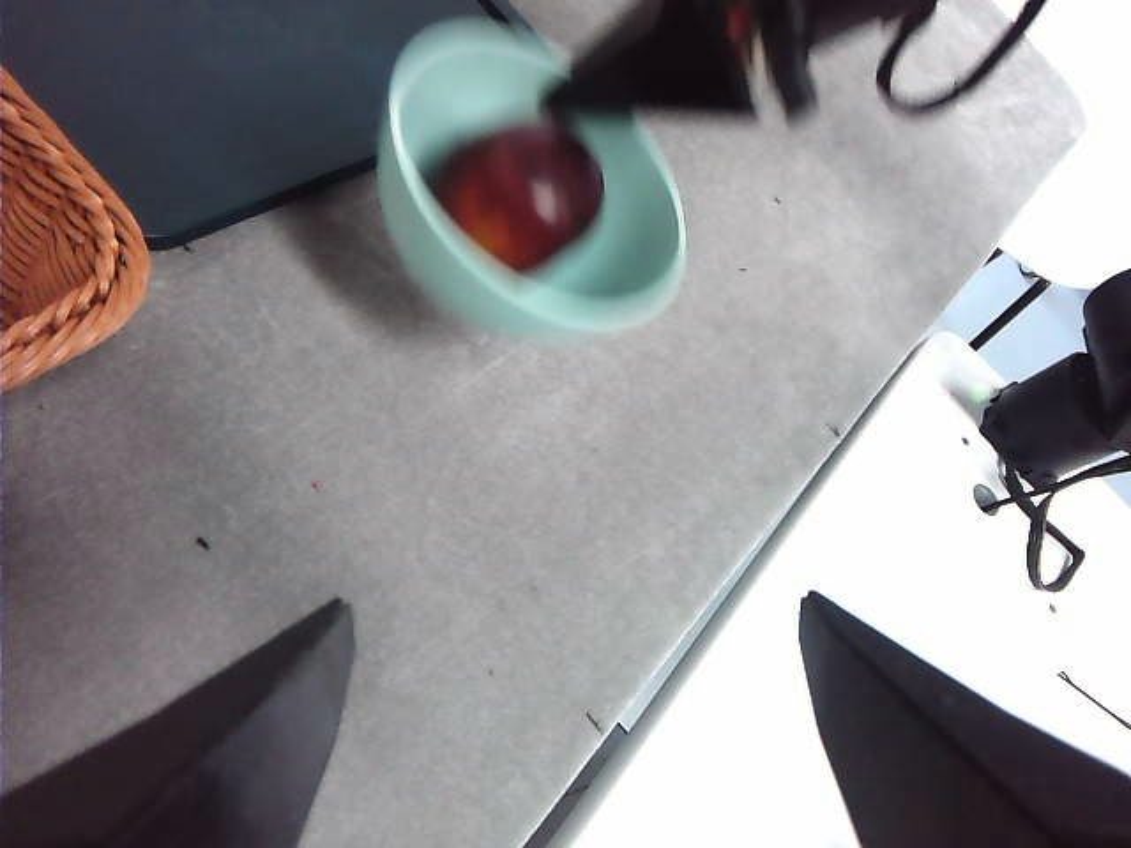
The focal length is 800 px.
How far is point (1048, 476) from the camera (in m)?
0.474
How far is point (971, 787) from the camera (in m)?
0.077
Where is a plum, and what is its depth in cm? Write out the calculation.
Pixel: (523, 193)
Edges: (483, 136), (564, 245)
Size in the image = sqrt((564 - 483)^2 + (245 - 136)^2) = 136 px
Physical size ≈ 5.2 cm
Depth = focal length * physical size / size in the image = 800 * 5.2 / 136 = 30.6 cm
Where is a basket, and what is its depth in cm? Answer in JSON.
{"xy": [64, 265], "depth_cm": 25.3}
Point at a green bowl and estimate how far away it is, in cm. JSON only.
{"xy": [619, 285], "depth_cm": 34.3}
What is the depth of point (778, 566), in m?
0.389
